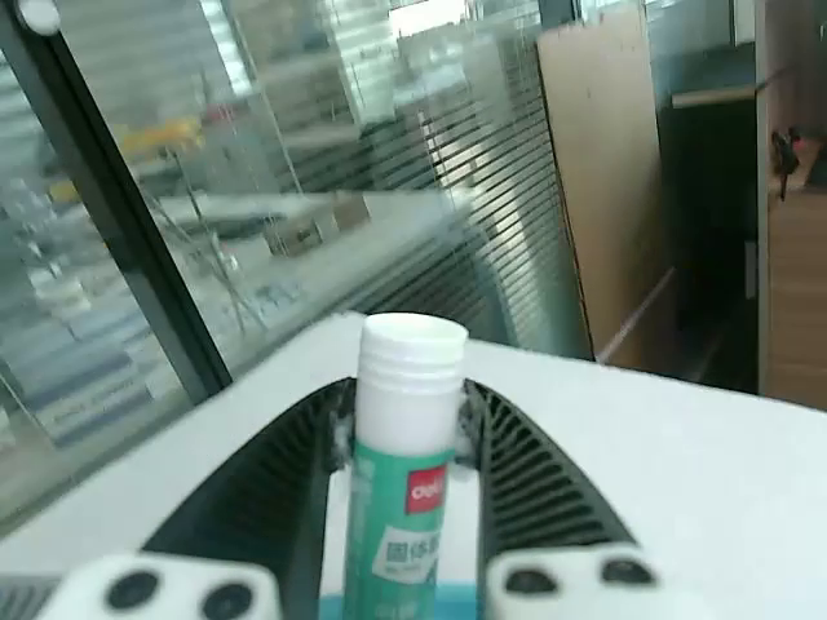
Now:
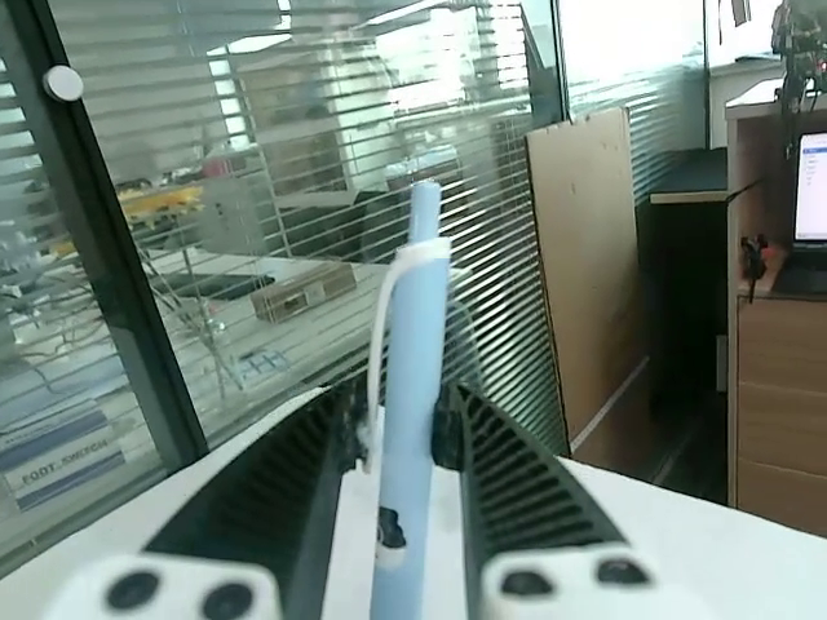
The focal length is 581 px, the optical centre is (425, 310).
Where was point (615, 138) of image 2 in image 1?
[632, 38]
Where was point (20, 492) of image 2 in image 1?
[53, 433]
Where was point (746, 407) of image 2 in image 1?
[776, 310]
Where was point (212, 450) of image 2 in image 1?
[236, 381]
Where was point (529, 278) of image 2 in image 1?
[546, 193]
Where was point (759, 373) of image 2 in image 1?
[790, 275]
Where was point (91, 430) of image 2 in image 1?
[116, 372]
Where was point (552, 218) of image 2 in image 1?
[567, 127]
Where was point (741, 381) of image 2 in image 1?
[772, 283]
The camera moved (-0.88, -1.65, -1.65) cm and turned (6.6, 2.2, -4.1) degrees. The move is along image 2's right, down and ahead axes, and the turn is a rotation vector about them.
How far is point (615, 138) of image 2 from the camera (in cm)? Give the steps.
In image 1: (632, 38)
Lens distortion: small
Without the rotation = (632, 38) rotated by (-6.6, -2.2, 4.1) degrees = (614, 132)
Parallax in y = 132 - 138 = -6 px, too small to triangulate
Depth by eye ≈ 168.9 cm
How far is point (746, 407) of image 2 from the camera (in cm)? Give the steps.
In image 1: (776, 310)
Lens distortion: small
Without the rotation = (776, 310) rotated by (-6.6, -2.2, 4.1) degrees = (746, 401)
Parallax in y = 401 - 407 = -6 px, too small to triangulate
Depth by eye ≈ 149.2 cm
